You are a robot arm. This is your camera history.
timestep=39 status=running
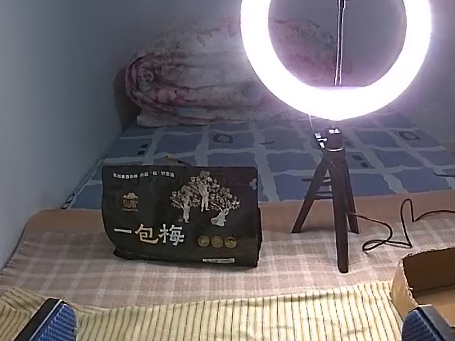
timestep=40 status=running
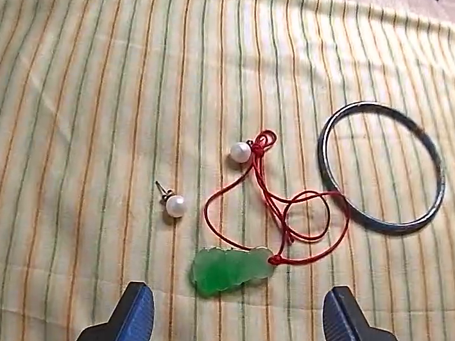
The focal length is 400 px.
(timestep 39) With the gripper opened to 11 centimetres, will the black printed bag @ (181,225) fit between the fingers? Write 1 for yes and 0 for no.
0

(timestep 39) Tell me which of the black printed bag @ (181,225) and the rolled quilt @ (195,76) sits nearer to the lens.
The black printed bag, by the look of it.

